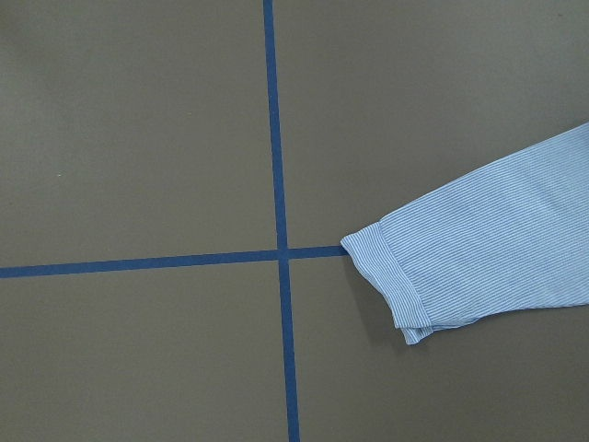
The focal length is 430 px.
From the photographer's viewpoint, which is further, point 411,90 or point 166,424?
point 411,90

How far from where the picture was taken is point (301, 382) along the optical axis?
0.390 metres

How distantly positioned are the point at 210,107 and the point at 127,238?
155 millimetres

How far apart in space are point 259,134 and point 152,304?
0.195 metres

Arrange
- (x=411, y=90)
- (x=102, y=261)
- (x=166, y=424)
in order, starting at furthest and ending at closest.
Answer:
(x=411, y=90), (x=102, y=261), (x=166, y=424)

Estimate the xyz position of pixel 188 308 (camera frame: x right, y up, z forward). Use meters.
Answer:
(-0.100, -0.080, 0.402)

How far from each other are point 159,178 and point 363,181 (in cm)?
20.2

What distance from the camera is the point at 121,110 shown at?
1.435 ft

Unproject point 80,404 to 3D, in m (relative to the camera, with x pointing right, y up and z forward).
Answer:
(-0.194, -0.164, 0.387)

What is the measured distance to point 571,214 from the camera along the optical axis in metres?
0.417

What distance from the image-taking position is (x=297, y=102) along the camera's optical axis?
43.9cm

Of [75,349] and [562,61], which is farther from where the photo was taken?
[562,61]

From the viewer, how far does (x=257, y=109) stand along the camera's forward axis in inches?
17.23

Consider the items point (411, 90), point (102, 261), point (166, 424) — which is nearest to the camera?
point (166, 424)

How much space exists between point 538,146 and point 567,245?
101mm

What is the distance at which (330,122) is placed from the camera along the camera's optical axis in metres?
0.435

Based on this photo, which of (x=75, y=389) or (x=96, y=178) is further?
(x=96, y=178)

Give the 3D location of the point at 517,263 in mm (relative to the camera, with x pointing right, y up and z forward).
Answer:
(211, -38, 406)

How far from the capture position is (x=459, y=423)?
1.259 feet

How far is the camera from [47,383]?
39.0 cm

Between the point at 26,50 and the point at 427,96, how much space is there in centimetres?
42.4

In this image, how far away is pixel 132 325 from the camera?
399 millimetres

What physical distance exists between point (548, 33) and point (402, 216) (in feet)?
0.848
